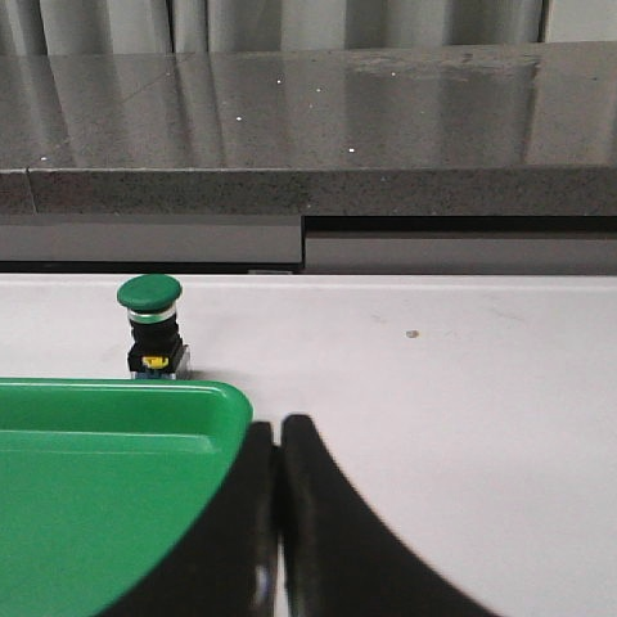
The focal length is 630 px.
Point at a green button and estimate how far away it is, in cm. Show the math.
Location: (151, 292)
Endpoints: (117, 293), (180, 293)
Size in the image = 180 − 117 = 63 px
Actual size ≈ 3.7 cm
Distance from the camera = focal length × actual size / size in the image = 630 × 3.7 / 63 = 37.0 cm
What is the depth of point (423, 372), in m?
0.425
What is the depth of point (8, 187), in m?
0.526
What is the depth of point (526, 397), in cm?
39.8
